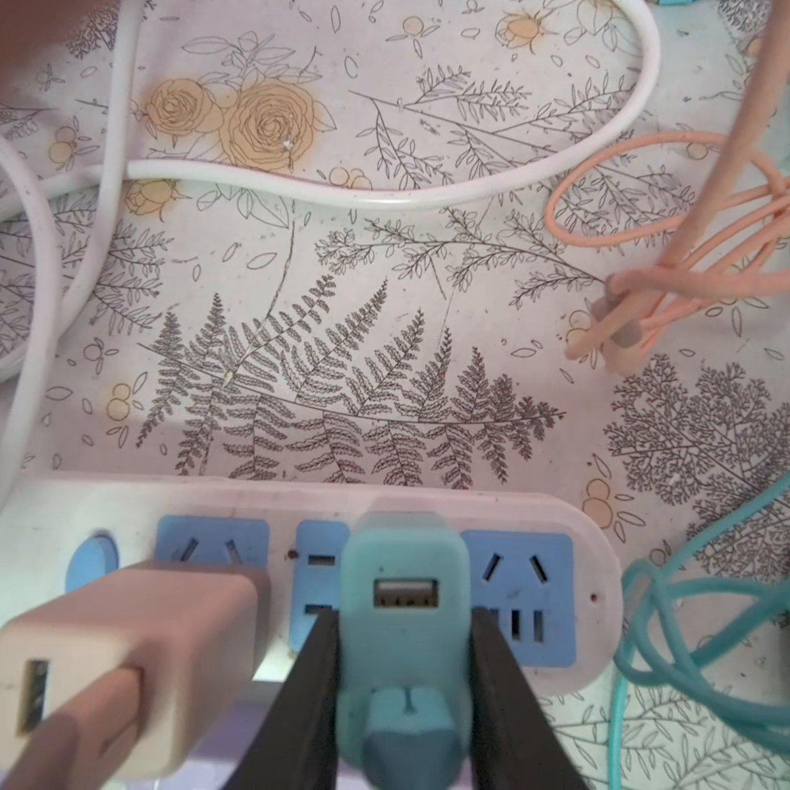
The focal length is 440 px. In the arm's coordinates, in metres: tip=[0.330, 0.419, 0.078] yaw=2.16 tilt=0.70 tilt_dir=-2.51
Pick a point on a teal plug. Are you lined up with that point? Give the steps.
Teal plug: at (405, 617)
Spot straight below the gripper: (401, 637)
Gap right in the image: about 0.001 m
Gap up in the image: about 0.007 m
Image right, in the arm's axes = (cos(yaw), sin(yaw)) = (cos(2.16), sin(2.16)) = (-0.556, 0.831)
Image up, in the arm's axes = (-sin(yaw), cos(yaw)) = (-0.831, -0.556)
Move = gap right * image right + gap up * image up = 0.001 * (-0.556, 0.831) + 0.007 * (-0.831, -0.556) = (-0.006, -0.003) m
Target = tip + move = (0.330, 0.419) + (-0.006, -0.003) = (0.324, 0.416) m
Length of the move = sqrt((-0.006)^2 + (-0.003)^2) = 0.007 m
Lined up (within 0.02 m)? 0.007 < 0.02, so yes
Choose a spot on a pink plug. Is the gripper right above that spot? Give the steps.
Pink plug: at (108, 656)
Spot straight below the gripper: (401, 637)
Gap right in the image: about -0.055 m
Gap up in the image: about 0.001 m
Image right, in the arm's axes = (cos(yaw), sin(yaw)) = (cos(2.16), sin(2.16)) = (-0.556, 0.831)
Image up, in the arm's axes = (-sin(yaw), cos(yaw)) = (-0.831, -0.556)
Move = gap right * image right + gap up * image up = -0.055 * (-0.556, 0.831) + 0.001 * (-0.831, -0.556) = (0.030, -0.046) m
Target = tip + move = (0.330, 0.419) + (0.030, -0.046) = (0.360, 0.373) m
Length of the move = sqrt(0.030^2 + (-0.046)^2) = 0.055 m
Lined up (within 0.02 m)? 0.055 >= 0.02, so no
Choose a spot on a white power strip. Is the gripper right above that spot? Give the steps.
White power strip: at (220, 505)
Spot straight below the gripper: (401, 637)
Gap right in the image: about -0.056 m
Gap up in the image: about 0.026 m
Image right, in the arm's axes = (cos(yaw), sin(yaw)) = (cos(2.16), sin(2.16)) = (-0.556, 0.831)
Image up, in the arm's axes = (-sin(yaw), cos(yaw)) = (-0.831, -0.556)
Move = gap right * image right + gap up * image up = -0.056 * (-0.556, 0.831) + 0.026 * (-0.831, -0.556) = (0.010, -0.061) m
Target = tip + move = (0.330, 0.419) + (0.010, -0.061) = (0.340, 0.358) m
Length of the move = sqrt(0.010^2 + (-0.061)^2) = 0.062 m
Lined up (within 0.02 m)? 0.062 >= 0.02, so no
